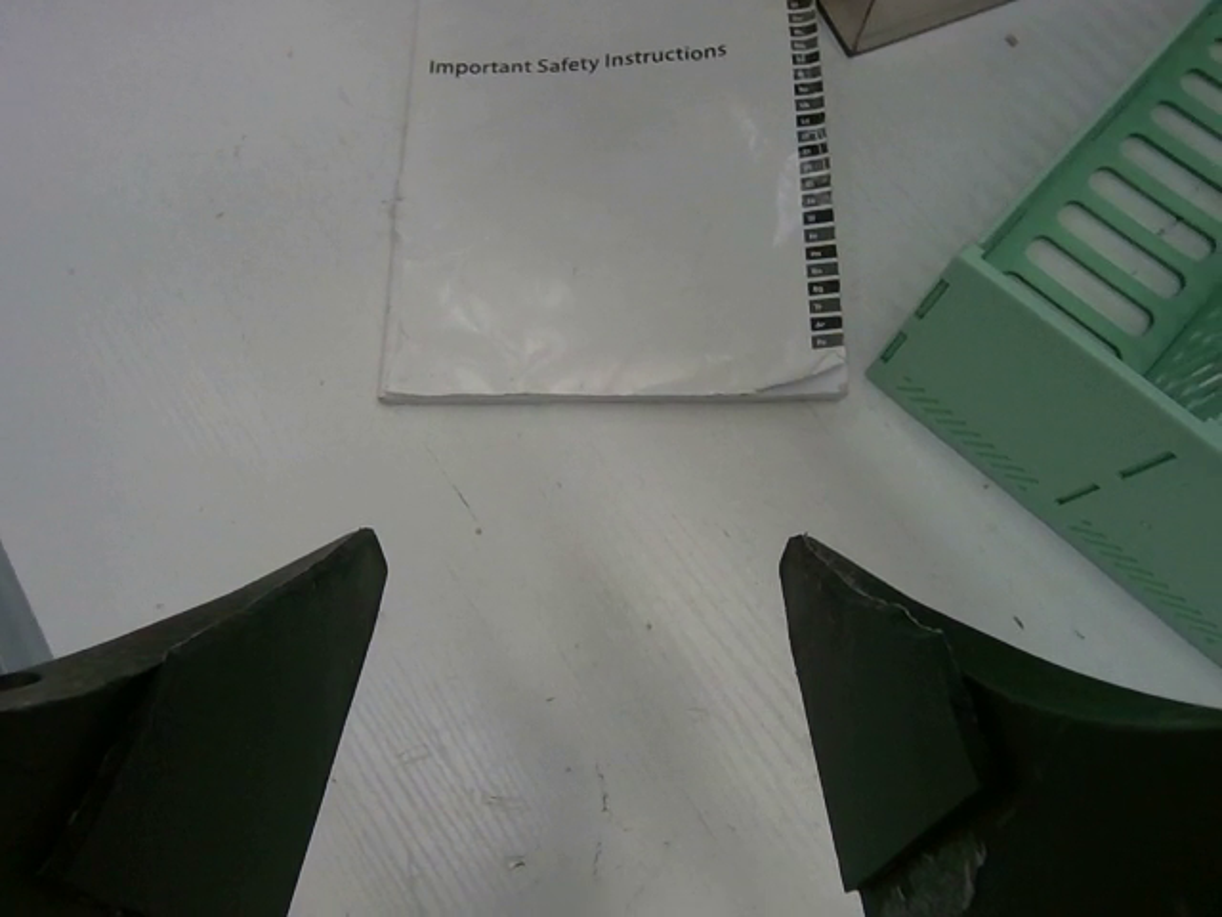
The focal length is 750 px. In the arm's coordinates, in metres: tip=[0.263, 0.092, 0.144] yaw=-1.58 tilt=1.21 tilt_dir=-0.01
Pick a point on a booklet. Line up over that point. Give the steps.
Booklet: pixel (592, 211)
Where the gripper would land: (591, 627)
Offset right in the picture ≈ -0.003 m
Offset up in the picture ≈ 0.170 m
Picture right, in the arm's axes = (cos(yaw), sin(yaw)) = (cos(-1.58), sin(-1.58)) = (-0.009, -1.000)
Picture up, in the arm's axes = (-sin(yaw), cos(yaw)) = (1.000, -0.009)
Move = offset right × picture right + offset up × picture up = -0.003 × (-0.009, -1.000) + 0.170 × (1.000, -0.009) = (0.170, 0.001) m
Target = tip + move = (0.263, 0.092) + (0.170, 0.001) = (0.433, 0.093) m
Length of the move = √(0.170² + 0.001²) = 0.170 m
Lined up before the move (within 0.02 m)? 0.170 ≥ 0.02, so no
